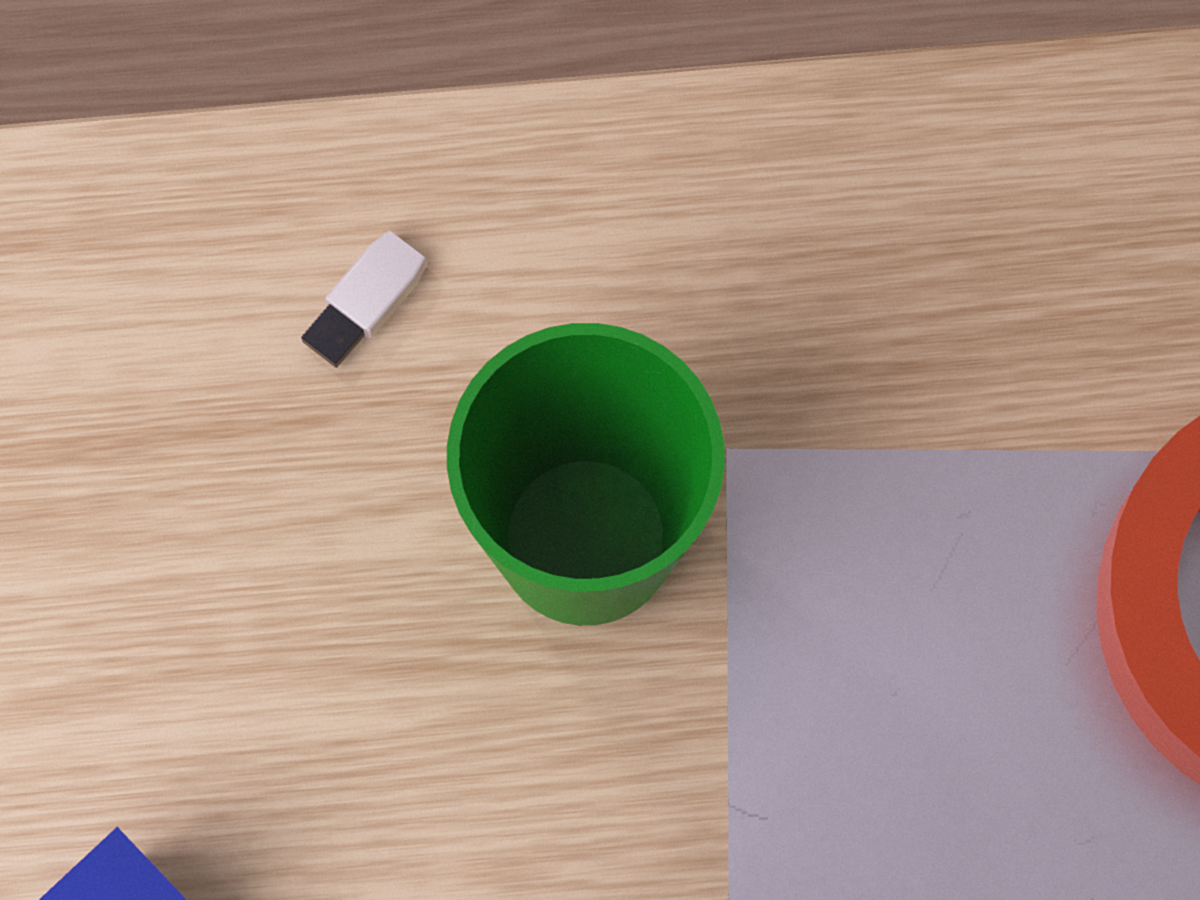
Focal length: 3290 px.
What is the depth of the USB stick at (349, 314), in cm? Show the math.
Physical size: about 3.8 cm
Opposite edges: (317, 353), (409, 246)
Size in the image = sqrt((409 - 317)^2 + (353 - 246)^2) = 141 px
Distance = focal length * physical size / size in the image = 3290 * 3.8 / 141 = 88.7 cm
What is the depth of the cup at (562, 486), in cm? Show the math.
Physical size: about 6.7 cm
Opposite edges: (498, 569), (669, 350)
Size in the image = sqrt((669 - 498)^2 + (569 - 350)^2) = 278 px
Distance = focal length * physical size / size in the image = 3290 * 6.7 / 278 = 79.3 cm
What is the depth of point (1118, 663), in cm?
83.7
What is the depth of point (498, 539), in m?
0.83
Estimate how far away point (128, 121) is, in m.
0.89
